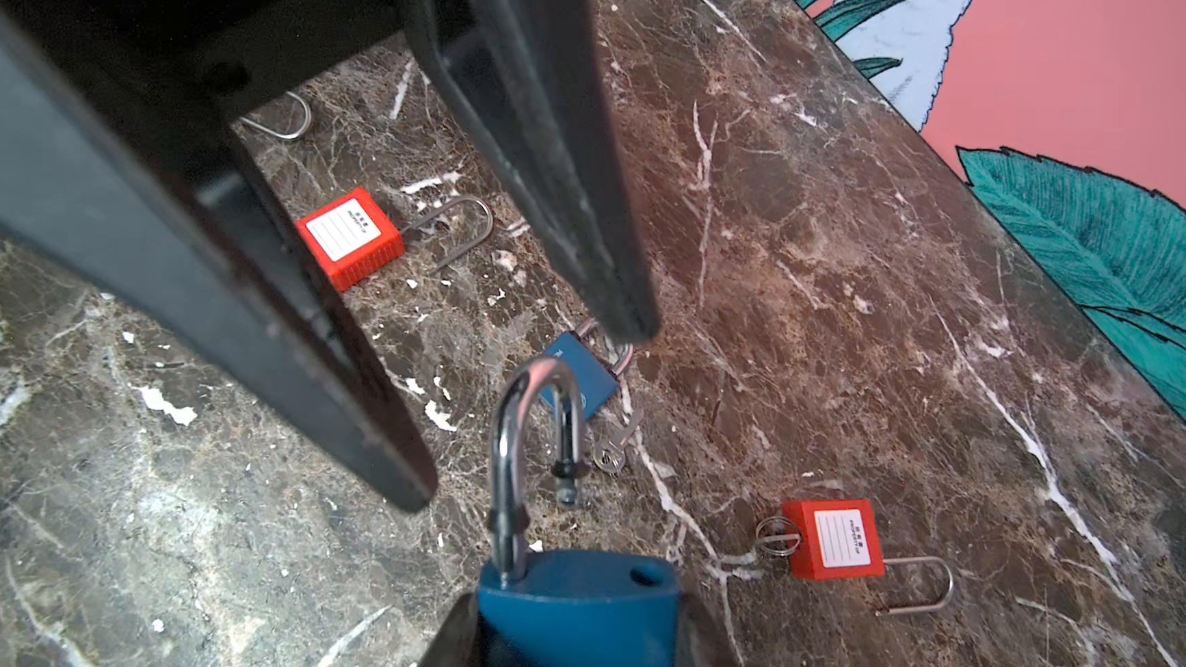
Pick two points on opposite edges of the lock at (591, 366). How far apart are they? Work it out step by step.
Physical size ≈ 4.4 cm
Endpoints: (560, 336), (616, 391)
Size in the image = √((616 - 560)² + (391 - 336)²) = 78 px
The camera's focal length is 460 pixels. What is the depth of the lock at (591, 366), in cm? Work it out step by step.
Distance = focal length · physical size / size in the image = 460 · 4.4 / 78 = 25.9 cm
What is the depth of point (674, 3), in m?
0.40
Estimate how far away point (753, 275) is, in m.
0.33
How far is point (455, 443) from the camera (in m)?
0.26
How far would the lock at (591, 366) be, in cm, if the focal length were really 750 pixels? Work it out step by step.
Distance = focal length · physical size / size in the image = 750 · 4.4 / 78 = 42.3 cm
